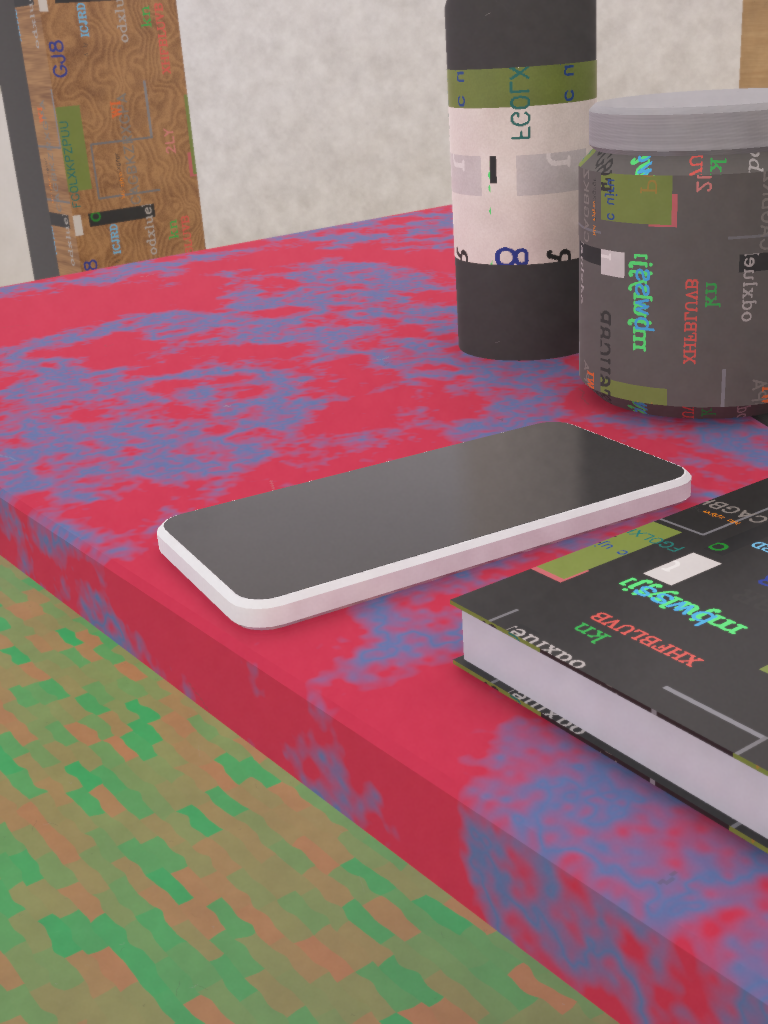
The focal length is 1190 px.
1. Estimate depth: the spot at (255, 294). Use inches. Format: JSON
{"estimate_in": 26.1}
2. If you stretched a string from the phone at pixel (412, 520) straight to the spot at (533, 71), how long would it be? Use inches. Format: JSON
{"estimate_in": 8.7}
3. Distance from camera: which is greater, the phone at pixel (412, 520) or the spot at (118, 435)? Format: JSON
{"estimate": "spot at (118, 435)"}
